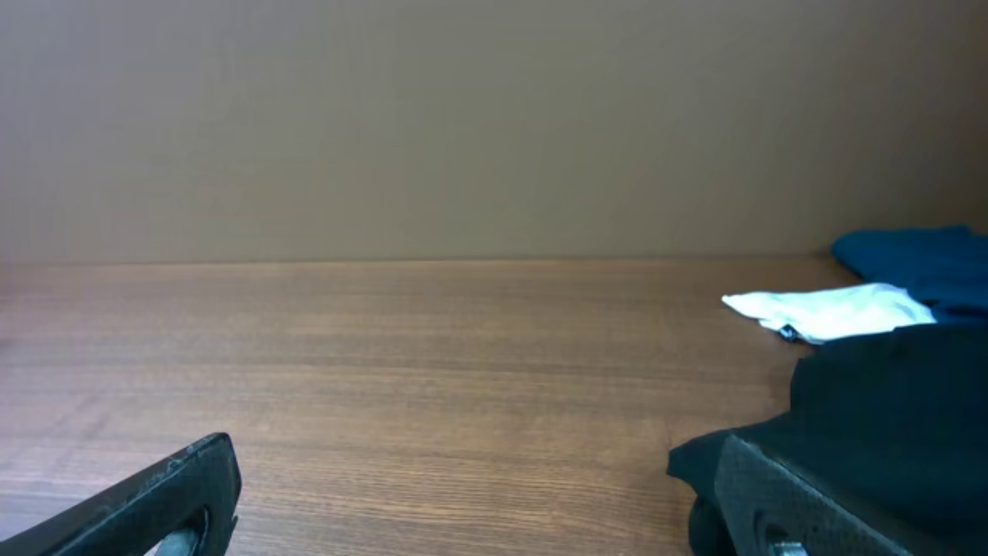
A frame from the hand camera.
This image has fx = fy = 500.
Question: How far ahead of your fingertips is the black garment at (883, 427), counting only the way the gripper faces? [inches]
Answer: 6.2

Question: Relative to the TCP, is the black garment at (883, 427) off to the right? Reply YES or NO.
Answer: YES

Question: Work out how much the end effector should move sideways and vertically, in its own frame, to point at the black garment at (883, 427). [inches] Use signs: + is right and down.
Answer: (9.1, 5.1)

